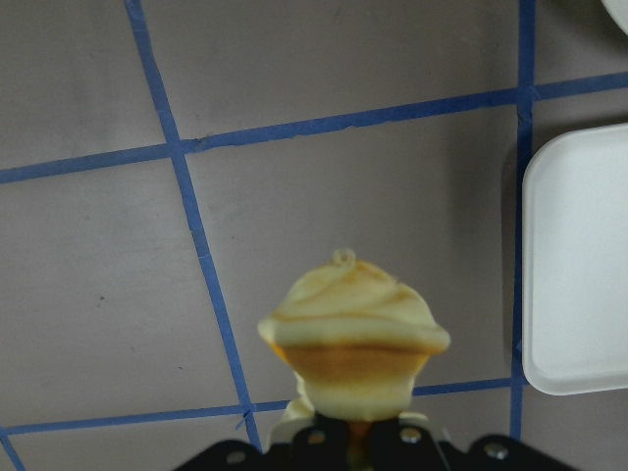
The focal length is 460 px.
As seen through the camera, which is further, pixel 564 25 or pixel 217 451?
pixel 564 25

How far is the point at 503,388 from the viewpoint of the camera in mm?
395

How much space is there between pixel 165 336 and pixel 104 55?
220 millimetres

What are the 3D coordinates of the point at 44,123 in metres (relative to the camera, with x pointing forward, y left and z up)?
(0.314, 0.187, 0.078)

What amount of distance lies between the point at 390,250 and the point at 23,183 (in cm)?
27.5

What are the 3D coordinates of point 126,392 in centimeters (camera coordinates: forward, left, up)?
(41.0, 17.1, -14.2)

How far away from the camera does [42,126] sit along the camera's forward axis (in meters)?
0.315

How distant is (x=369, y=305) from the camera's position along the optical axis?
0.131m

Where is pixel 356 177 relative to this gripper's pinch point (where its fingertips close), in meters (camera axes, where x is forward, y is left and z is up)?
(0.163, -0.017, 0.099)

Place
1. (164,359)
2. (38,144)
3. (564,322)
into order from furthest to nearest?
(164,359) > (564,322) > (38,144)

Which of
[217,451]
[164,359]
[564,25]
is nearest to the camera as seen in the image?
[217,451]

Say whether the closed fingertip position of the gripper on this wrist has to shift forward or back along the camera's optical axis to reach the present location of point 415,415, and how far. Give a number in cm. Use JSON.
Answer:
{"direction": "back", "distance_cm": 3.2}

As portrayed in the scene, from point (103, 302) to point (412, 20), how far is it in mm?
312

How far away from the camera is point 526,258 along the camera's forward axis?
339 millimetres

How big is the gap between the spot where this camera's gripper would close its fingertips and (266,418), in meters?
0.285

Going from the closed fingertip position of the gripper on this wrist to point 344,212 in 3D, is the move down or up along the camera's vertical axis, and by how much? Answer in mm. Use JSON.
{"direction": "up", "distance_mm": 75}

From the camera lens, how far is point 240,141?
0.315m

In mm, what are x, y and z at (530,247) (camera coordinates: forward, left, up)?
(338, -159, -9)

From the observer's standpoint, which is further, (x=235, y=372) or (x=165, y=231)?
(x=235, y=372)

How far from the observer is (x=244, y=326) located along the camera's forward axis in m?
0.377

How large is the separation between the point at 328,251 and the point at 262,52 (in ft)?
0.483

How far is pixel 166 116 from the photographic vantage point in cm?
31.0

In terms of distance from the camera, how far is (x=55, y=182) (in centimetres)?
33.1

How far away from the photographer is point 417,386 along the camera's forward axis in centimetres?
39.6

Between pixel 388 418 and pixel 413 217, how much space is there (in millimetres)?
223

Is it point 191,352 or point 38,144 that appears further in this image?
point 191,352

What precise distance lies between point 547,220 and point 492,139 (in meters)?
0.075
